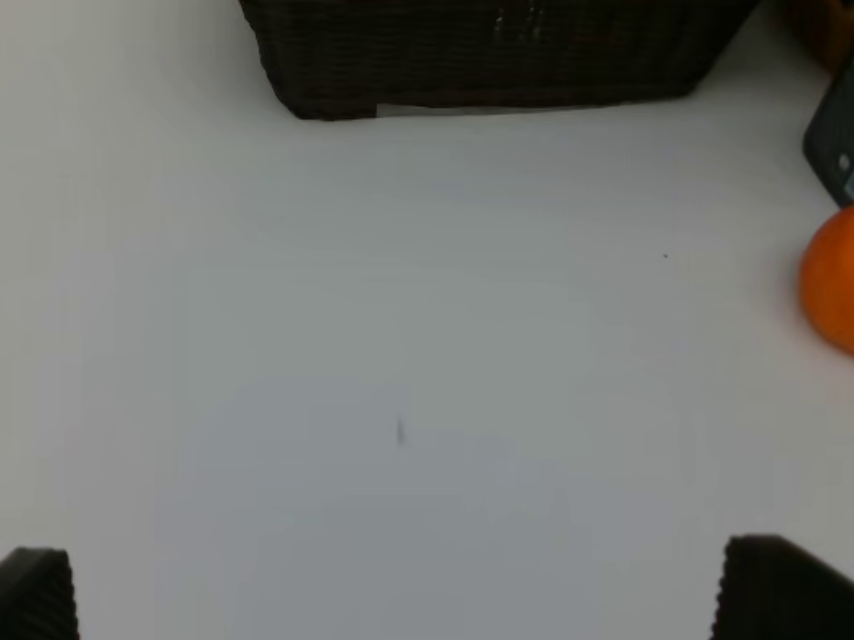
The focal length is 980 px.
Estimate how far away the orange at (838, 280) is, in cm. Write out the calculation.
Physical size ~ 6.1 cm
Endpoints: (838, 214), (838, 346)
Size in the image = 346 - 214 = 132 px
Depth = focal length * physical size / size in the image = 980 * 6.1 / 132 = 45.3 cm
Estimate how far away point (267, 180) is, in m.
0.514
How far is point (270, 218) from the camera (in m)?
0.498
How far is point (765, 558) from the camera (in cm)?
11.0
